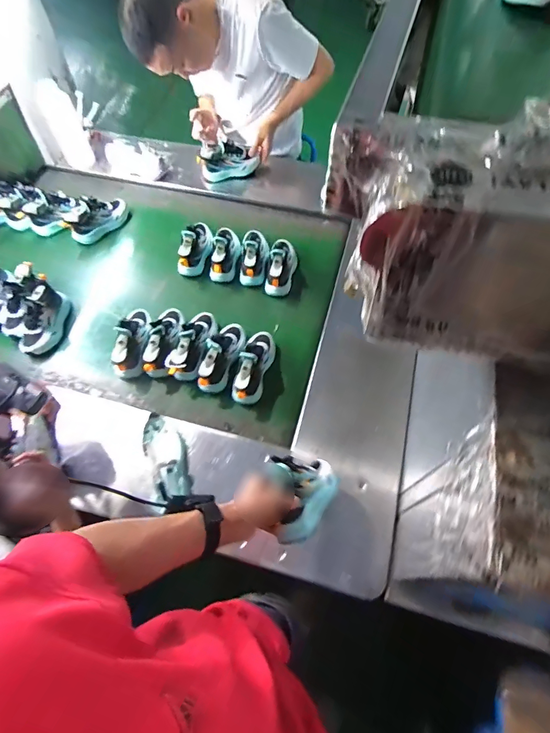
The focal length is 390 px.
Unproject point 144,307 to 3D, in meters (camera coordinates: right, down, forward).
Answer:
(-0.372, -0.168, 1.110)

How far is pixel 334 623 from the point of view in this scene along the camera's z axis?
4.530 feet

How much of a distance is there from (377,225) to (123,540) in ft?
1.383

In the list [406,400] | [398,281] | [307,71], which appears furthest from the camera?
[307,71]

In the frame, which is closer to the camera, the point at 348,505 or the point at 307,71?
the point at 348,505

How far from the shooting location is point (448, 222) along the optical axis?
1.100 feet

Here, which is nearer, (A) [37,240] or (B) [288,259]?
(B) [288,259]

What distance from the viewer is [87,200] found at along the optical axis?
116.0 cm

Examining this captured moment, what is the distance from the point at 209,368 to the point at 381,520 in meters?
0.496

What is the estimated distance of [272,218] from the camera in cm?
130.0

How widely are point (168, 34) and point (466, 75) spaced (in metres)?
0.853

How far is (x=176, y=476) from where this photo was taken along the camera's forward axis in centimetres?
82.1

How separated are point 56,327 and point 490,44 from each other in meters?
1.068

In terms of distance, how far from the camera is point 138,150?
1.318 meters

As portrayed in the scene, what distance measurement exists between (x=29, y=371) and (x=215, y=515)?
0.765m

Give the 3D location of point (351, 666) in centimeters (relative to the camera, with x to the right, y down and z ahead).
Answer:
(25.5, 99.9, 129.9)

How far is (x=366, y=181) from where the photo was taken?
1.306 feet

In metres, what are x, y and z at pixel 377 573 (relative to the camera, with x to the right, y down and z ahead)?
(0.199, 0.400, 0.753)

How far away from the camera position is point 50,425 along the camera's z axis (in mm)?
763

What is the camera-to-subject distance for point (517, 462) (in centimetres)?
43.8

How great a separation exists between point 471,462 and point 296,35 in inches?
50.15

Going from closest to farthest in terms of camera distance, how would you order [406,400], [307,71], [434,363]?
[434,363]
[406,400]
[307,71]

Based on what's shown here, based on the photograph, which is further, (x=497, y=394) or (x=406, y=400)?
(x=406, y=400)
